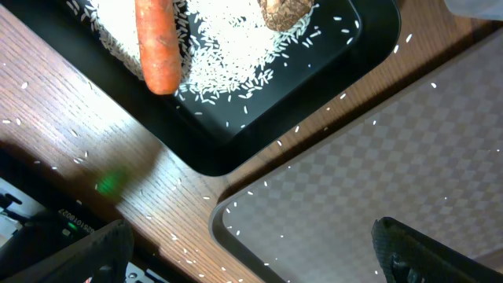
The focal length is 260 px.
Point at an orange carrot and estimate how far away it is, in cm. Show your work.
Pixel: (159, 50)
Edge pixels: (140, 48), (177, 43)
Span in the image = sqrt((177 - 140)**2 + (48 - 43)**2) = 37 px
Actual span ~ 2.6 cm
Depth = focal length * actual span / span in the image = 260 * 2.6 / 37 = 18.3 cm
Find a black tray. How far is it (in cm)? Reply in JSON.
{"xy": [214, 146], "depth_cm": 24.2}
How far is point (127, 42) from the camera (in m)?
0.198
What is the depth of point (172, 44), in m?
0.181
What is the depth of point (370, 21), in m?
0.188
